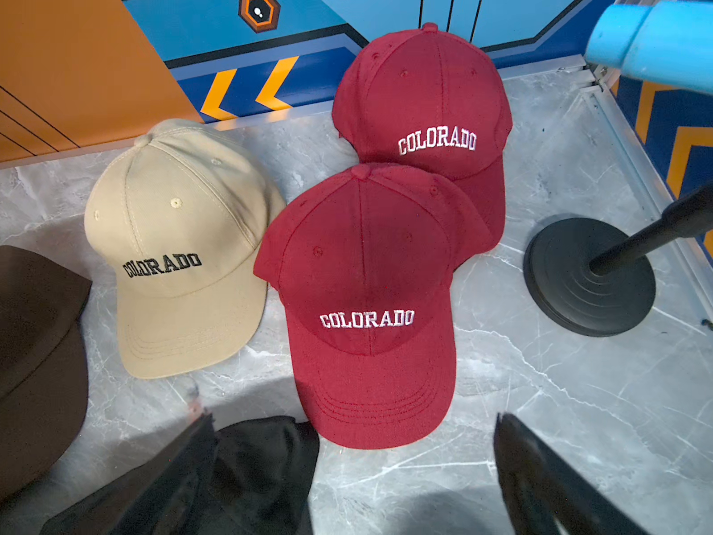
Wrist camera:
What's the depth of the point at (429, 26) in this frame? Measure in inches. A rough figure will do. Answer: 12 inches
How much further from the lens than the point at (653, 62) is the point at (463, 399)? Measure in inches. A rough figure will do. Answer: 5 inches
Figure out whether the point at (112, 201) or the point at (206, 117) is nearer the camera. Answer: The point at (112, 201)
